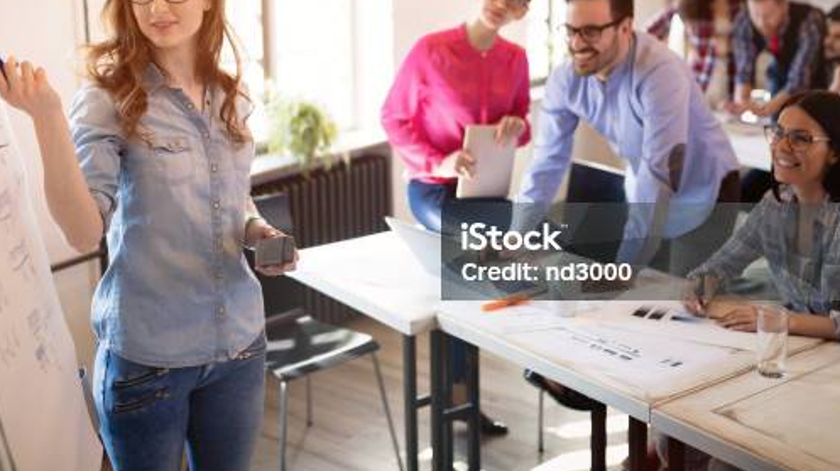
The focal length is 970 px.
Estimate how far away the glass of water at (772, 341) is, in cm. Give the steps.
Edges: (772, 305), (772, 377)
True size ≈ 15.0 cm
Apparent size = 377 - 305 = 72 px
Depth = focal length × true size / apparent size = 970 × 15.0 / 72 = 202.1 cm
